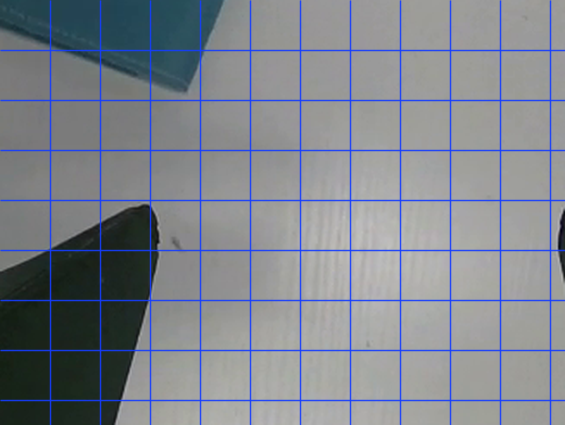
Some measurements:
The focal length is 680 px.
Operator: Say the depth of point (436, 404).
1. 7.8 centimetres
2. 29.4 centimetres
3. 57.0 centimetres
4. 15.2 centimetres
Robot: 2.
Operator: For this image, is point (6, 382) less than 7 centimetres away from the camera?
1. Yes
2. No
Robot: 2.
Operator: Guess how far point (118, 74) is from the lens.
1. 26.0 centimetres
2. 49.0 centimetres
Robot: 1.
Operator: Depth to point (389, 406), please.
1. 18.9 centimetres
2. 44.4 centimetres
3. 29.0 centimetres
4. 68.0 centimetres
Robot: 3.
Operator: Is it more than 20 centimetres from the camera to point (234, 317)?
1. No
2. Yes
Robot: 2.
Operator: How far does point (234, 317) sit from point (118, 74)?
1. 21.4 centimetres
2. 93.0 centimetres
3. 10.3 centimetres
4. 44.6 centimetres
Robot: 3.
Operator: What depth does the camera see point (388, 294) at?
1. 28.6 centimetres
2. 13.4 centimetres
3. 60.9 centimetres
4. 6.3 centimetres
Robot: 1.
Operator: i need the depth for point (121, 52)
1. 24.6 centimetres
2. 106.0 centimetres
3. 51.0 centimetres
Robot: 1.
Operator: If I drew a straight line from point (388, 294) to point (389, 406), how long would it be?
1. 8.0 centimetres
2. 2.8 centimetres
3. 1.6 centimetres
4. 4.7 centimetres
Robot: 4.
